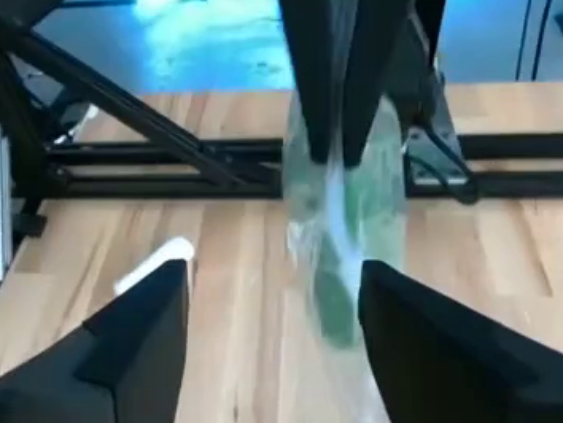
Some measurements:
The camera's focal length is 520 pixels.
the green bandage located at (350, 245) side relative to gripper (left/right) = Right
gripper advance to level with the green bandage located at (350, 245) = 2.2cm
